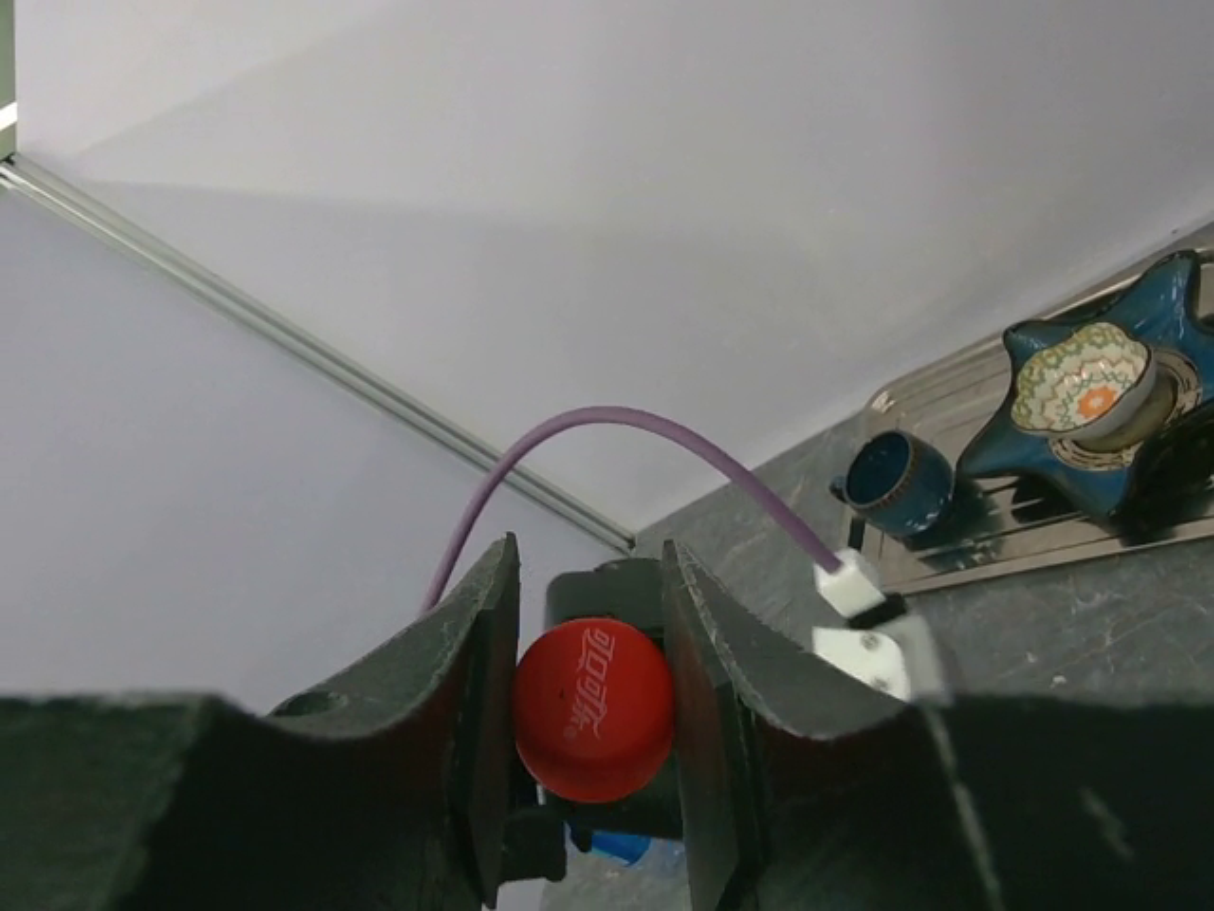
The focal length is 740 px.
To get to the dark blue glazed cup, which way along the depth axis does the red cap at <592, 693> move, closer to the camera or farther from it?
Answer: Farther.
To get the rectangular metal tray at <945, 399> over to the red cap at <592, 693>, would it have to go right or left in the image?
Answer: Left.
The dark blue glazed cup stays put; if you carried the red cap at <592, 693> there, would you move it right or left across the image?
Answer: Right.
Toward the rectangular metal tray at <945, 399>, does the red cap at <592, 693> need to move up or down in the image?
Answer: Up.
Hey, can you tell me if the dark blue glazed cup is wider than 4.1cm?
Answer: Yes.
